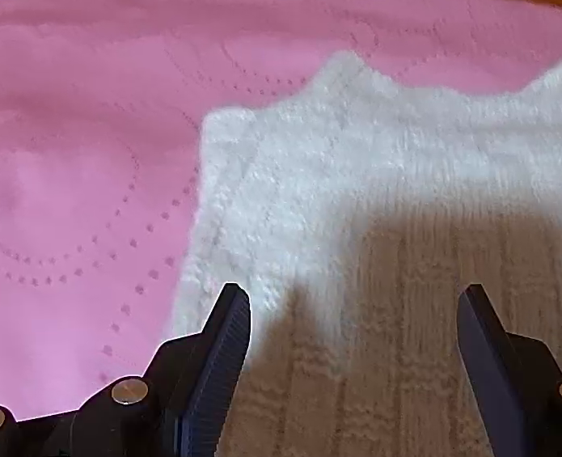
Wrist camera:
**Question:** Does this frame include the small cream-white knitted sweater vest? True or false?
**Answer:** True.

